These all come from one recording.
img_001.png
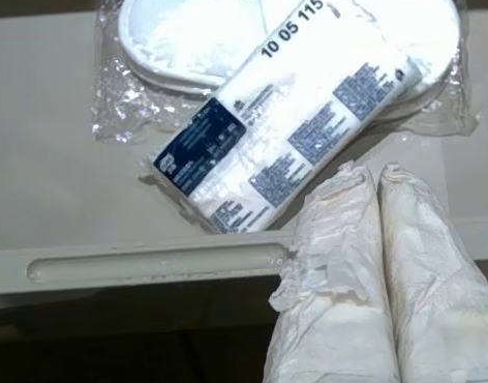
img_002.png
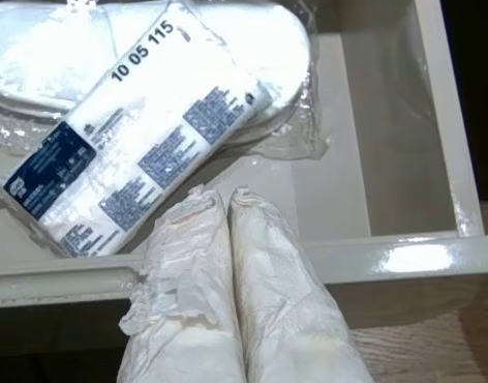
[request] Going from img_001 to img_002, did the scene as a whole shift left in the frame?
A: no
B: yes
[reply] B
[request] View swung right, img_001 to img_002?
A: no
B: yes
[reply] B
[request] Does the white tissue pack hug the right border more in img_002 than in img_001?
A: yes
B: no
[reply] B
